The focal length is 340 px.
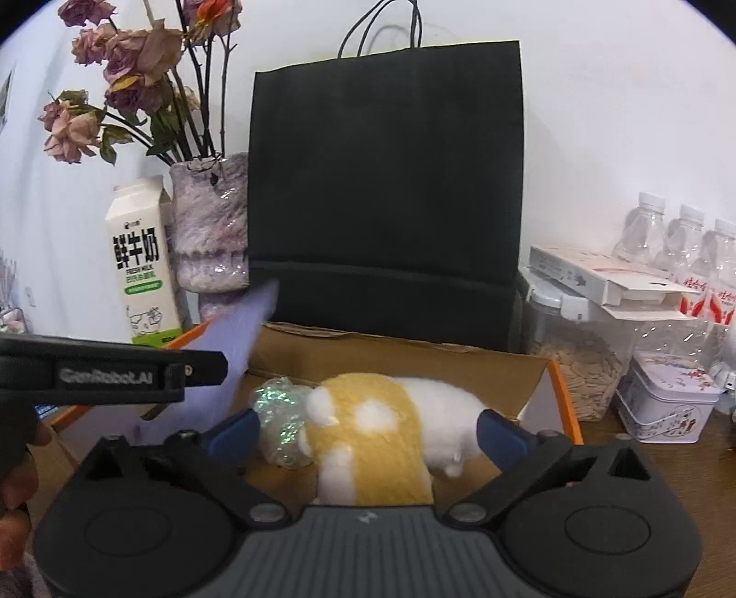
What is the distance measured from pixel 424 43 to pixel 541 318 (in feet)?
1.05

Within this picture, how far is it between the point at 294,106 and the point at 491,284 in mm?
232

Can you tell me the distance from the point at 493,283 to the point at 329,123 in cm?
19.1

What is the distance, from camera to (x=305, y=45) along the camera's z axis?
0.31m

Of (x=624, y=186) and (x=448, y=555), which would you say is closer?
(x=448, y=555)

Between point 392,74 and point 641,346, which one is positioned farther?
point 641,346

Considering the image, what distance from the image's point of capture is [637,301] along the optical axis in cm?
18.8

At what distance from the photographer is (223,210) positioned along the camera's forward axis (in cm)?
30.8

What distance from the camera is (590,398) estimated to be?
264mm

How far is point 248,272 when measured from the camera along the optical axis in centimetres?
33.9

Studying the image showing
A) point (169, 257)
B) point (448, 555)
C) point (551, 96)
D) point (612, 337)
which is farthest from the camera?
point (169, 257)

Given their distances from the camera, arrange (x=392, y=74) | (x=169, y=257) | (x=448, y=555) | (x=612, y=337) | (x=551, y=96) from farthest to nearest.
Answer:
(x=169, y=257)
(x=551, y=96)
(x=612, y=337)
(x=392, y=74)
(x=448, y=555)

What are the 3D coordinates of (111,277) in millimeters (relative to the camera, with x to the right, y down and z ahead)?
(-569, -119, 588)

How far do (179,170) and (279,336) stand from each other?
208 mm

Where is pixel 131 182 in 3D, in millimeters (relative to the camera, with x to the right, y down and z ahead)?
(-285, -178, 307)

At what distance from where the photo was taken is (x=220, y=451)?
9.5 cm

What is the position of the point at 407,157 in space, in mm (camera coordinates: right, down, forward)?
(29, -136, 241)

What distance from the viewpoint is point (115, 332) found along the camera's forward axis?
0.66 m

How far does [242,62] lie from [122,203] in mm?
249

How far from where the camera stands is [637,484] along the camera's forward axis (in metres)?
0.05

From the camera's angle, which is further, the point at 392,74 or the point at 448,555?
the point at 392,74

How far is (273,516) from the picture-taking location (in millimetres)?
55

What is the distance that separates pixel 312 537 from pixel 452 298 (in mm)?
241
